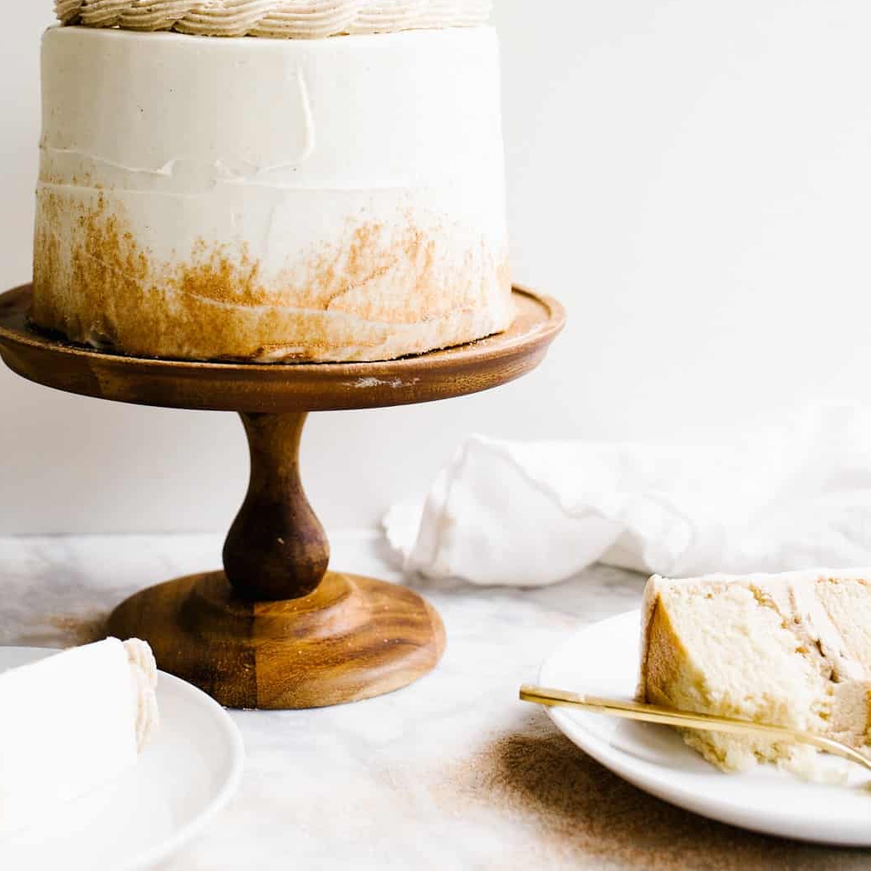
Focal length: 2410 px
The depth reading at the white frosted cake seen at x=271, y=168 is 87.6 cm.
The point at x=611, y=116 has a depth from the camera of 111.9 cm.
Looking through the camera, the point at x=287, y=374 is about 86.6 cm away.
